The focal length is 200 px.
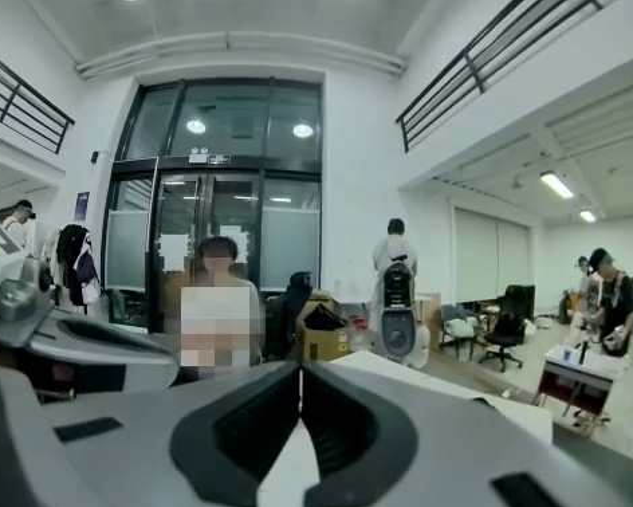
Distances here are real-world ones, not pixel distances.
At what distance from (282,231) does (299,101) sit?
92.65 inches

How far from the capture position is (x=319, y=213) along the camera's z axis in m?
3.059

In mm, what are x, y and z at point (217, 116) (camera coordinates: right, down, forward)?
(-1593, -2282, 2757)

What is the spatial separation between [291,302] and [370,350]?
3.338 feet

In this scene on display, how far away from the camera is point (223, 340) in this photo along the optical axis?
93.8 cm

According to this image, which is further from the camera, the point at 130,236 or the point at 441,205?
the point at 441,205

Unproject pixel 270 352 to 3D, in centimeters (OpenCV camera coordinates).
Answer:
(-39.1, 84.5, 159.8)

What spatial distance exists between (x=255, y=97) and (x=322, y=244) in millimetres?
2799

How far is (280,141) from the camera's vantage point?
2956 millimetres

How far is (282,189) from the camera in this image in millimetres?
2978

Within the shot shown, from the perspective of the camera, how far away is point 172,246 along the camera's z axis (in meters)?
2.545

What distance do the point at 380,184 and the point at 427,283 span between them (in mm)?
1744

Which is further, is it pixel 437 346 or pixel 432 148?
pixel 437 346

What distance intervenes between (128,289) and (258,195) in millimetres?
2499

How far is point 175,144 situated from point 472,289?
5.992 metres

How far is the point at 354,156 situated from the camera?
114.73 inches

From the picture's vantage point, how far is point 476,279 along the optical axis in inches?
139.92

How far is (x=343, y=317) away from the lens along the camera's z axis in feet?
7.412

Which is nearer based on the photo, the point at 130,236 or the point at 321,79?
the point at 130,236

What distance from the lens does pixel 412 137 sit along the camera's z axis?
9.282 ft

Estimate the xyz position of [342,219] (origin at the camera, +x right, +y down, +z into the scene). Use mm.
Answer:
(373, -485, 2844)
